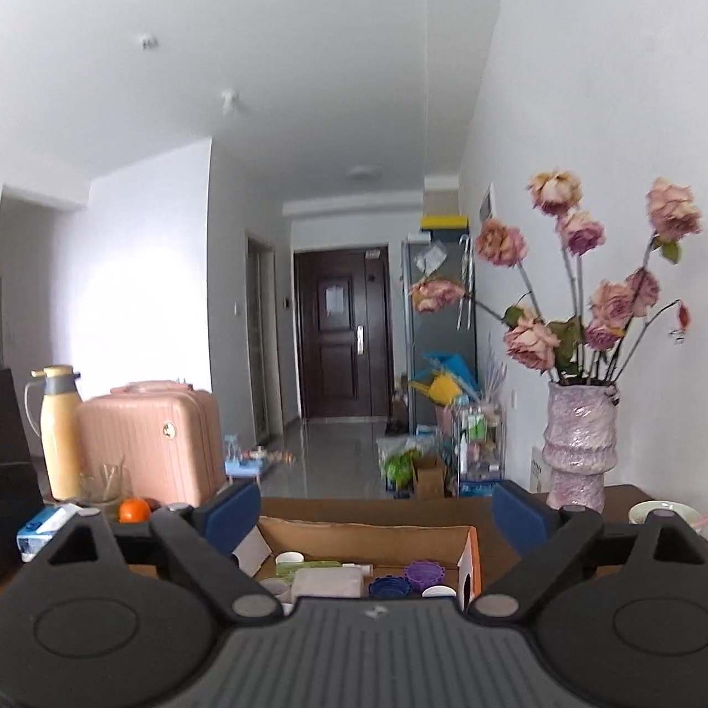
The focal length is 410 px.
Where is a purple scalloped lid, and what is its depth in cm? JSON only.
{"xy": [424, 572], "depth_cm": 48.8}
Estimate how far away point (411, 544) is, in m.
0.528
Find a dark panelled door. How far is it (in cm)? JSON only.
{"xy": [342, 342], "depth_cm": 496.9}
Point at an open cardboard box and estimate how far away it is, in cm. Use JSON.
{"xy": [371, 542], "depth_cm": 53.8}
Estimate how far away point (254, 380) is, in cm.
387.5
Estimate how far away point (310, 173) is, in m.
3.638
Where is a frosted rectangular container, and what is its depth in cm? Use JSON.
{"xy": [327, 584], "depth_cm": 44.5}
